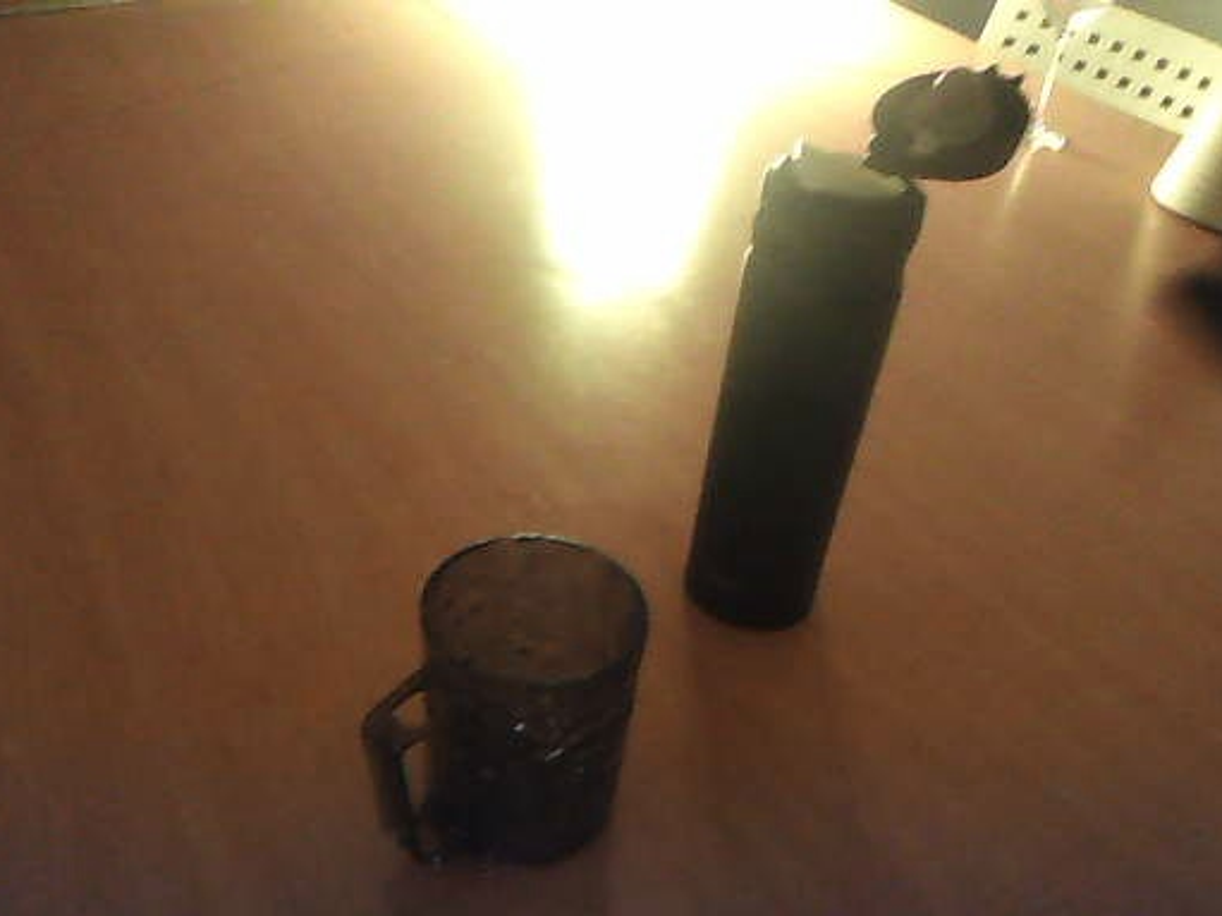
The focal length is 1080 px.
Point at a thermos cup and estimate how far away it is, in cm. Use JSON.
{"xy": [795, 395], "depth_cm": 44.9}
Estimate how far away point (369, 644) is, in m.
0.488
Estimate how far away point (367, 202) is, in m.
0.864
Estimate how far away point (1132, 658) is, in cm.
53.5
